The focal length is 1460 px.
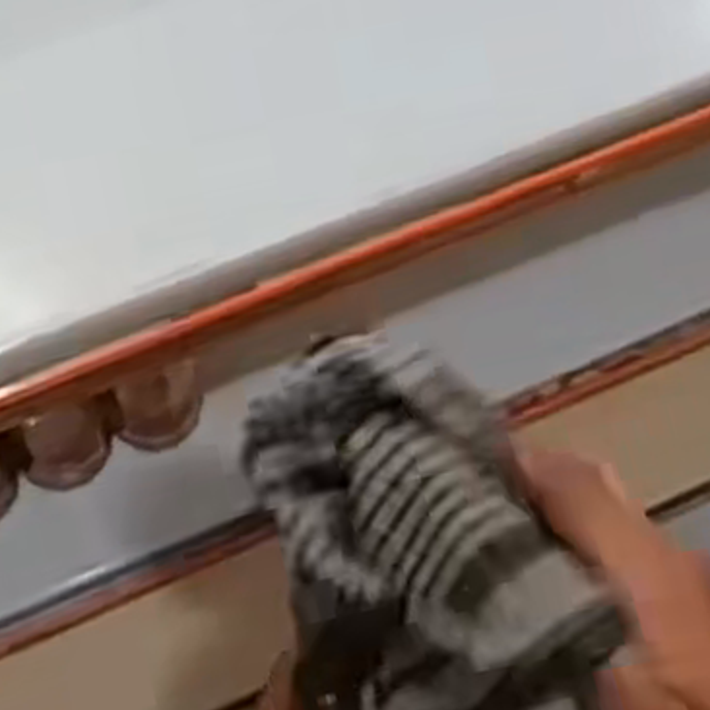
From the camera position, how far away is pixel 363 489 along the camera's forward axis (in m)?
0.380

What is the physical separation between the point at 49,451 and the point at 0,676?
19.27 inches

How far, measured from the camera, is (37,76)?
59.6cm

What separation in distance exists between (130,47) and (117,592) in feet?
1.086

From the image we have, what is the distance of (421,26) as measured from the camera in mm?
582

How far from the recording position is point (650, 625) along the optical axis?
0.399 m

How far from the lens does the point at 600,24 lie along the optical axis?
0.581 meters

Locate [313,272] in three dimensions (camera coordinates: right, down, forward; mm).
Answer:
(-16, -33, 573)

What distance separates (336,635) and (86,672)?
32.48 inches

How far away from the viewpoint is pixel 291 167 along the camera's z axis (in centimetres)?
60.0

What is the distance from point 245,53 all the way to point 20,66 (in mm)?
94

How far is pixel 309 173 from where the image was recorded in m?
0.600

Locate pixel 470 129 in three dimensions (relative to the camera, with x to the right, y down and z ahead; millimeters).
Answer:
(47, -91, 584)

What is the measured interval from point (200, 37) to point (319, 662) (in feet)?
0.916

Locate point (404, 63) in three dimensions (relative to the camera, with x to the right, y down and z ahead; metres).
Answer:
(0.020, -0.119, 0.586)

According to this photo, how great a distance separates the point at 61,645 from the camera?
1.194 metres

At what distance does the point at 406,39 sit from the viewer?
584 mm

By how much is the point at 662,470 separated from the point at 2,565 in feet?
1.913
